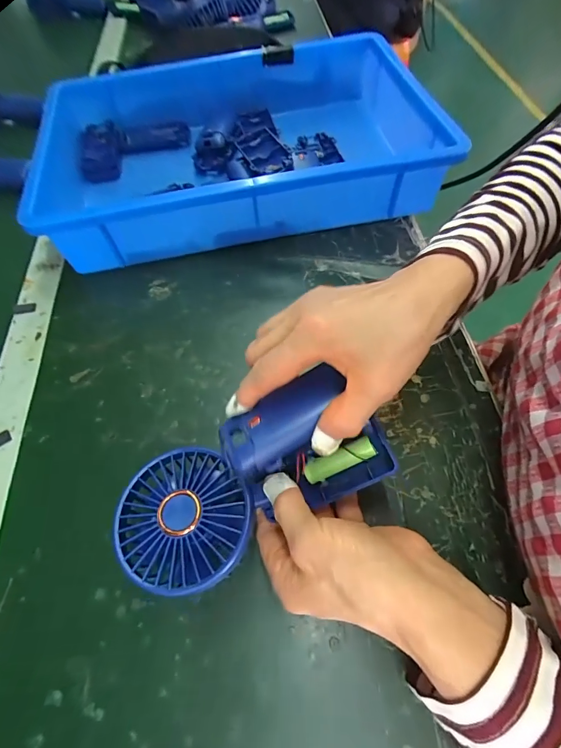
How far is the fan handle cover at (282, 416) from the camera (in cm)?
23.2
